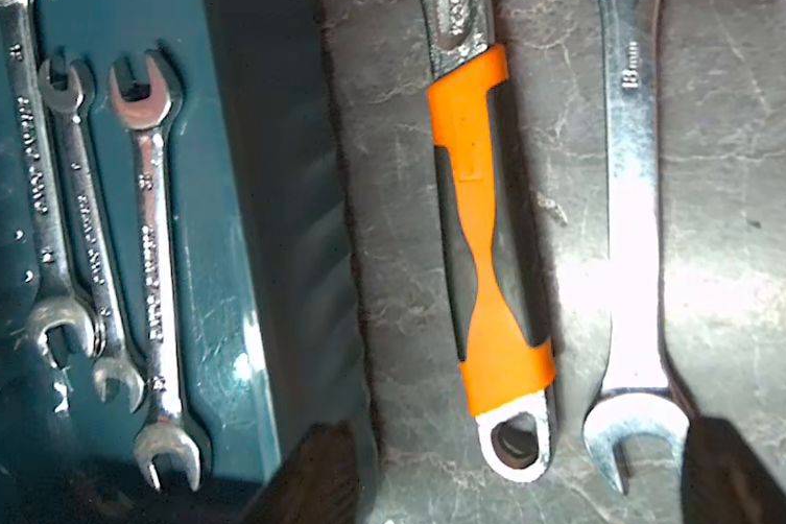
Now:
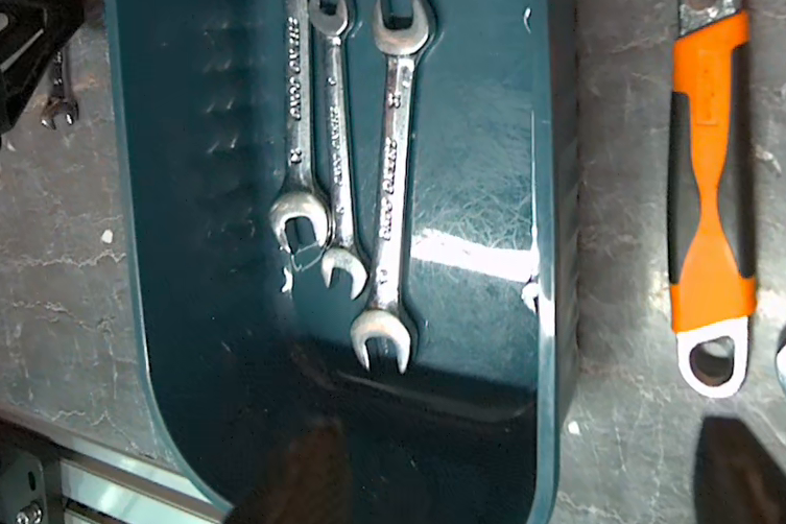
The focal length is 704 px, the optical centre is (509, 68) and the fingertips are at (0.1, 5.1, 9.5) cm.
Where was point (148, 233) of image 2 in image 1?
out of view
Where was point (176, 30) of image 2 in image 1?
out of view
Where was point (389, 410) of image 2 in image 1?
out of view
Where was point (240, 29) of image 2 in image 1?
out of view
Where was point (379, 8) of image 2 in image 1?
[115, 78]
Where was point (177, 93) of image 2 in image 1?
out of view
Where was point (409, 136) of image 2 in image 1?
[169, 220]
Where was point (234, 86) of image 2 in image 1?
out of view
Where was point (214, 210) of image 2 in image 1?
out of view
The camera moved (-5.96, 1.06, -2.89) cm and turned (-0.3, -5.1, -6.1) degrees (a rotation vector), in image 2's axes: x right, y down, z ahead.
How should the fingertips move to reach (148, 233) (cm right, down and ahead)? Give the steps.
In image 1: out of view, so can't triangulate
Estimated depth: about 26.5 cm
Right of the camera: about -13.6 cm
Down from the camera: about 5.8 cm
Offset = (right, down, depth) - fingertips = (-13.6, 5.8, 26.5) - (0.1, 5.1, 9.5) = (-13.7, 0.7, 17.0) cm
If I closed now, would that point be between the fingertips? no
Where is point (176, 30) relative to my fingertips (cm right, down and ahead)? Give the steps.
In image 1: out of view, so can't triangulate
Estimated depth: about 27.3 cm
Right of the camera = (x - centre x) * depth / focal length = (176 - 509) * 27.3 / 704 = -12.9 cm
Down from the camera = (y - centre y) * depth / focal length = (30 - 68) * 27.3 / 704 = -1.5 cm
Offset = (right, down, depth) - fingertips = (-12.9, -1.5, 27.3) - (0.1, 5.1, 9.5) = (-13.0, -6.6, 17.8) cm
If I closed now, would that point be between the fingertips? no
